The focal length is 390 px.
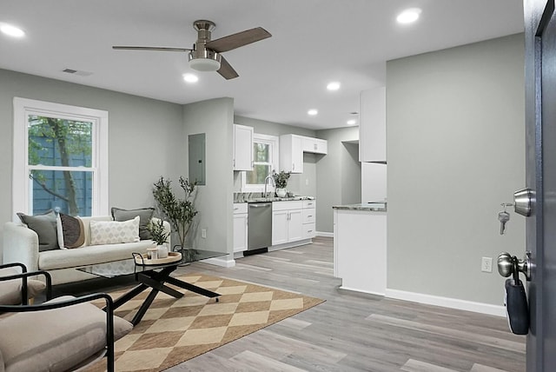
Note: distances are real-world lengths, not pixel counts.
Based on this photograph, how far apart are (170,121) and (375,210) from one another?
11.4 feet

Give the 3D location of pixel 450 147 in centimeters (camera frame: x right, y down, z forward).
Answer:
(156, -35, 357)

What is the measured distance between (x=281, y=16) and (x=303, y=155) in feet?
18.4

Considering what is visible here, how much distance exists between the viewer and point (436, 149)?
3.64 m

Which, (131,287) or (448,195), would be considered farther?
(131,287)

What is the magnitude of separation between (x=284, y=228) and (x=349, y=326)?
12.8 feet

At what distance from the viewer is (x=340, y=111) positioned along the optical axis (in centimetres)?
669

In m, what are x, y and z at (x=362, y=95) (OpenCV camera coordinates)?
(0.94, -1.00, 4.36)

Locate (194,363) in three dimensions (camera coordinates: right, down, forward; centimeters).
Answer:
(-53, 112, 248)

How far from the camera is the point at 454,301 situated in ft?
11.6

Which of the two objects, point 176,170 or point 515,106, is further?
point 176,170

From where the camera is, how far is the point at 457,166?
354 cm

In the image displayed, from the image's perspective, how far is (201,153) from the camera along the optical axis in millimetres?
5828

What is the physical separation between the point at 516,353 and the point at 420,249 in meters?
1.24

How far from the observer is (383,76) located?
457 centimetres

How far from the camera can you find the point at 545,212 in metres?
0.62

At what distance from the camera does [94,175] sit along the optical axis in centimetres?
510

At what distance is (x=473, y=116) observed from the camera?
346cm

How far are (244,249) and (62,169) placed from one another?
2.77 meters

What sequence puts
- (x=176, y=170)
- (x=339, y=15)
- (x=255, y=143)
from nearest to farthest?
(x=339, y=15) < (x=176, y=170) < (x=255, y=143)

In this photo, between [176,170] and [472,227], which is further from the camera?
[176,170]

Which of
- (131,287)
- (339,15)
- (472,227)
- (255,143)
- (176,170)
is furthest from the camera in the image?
(255,143)

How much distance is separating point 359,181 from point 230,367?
267 inches
